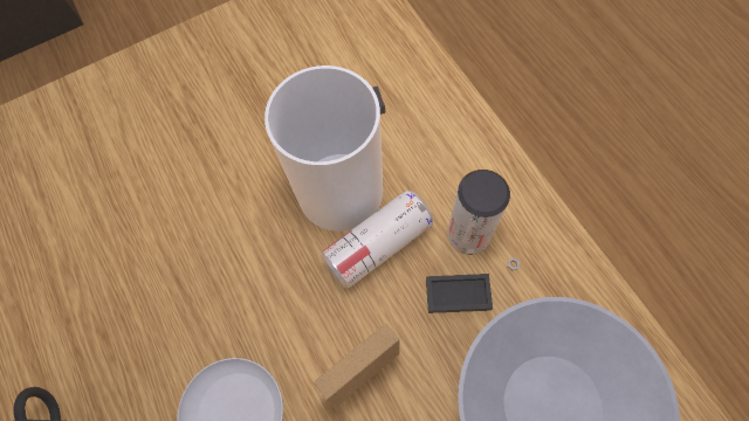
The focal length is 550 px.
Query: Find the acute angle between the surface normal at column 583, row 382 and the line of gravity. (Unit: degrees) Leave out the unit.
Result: 0
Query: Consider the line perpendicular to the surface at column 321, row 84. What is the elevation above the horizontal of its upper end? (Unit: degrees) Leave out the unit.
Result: 0
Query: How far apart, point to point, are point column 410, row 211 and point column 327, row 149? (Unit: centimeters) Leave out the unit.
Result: 15
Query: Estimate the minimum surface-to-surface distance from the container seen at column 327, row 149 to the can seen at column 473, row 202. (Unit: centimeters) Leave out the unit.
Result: 9
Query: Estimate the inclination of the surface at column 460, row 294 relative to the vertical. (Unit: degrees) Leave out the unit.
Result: 90
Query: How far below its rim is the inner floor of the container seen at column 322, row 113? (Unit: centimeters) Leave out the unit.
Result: 18
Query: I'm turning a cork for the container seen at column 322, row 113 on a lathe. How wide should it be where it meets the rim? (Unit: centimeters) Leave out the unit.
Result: 11
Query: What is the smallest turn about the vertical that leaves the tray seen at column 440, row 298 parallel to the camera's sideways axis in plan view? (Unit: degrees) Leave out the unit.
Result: 2
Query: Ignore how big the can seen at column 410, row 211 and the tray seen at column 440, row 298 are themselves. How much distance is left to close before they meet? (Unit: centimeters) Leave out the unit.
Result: 4
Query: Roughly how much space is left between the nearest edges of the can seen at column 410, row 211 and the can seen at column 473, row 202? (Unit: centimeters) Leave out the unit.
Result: 2
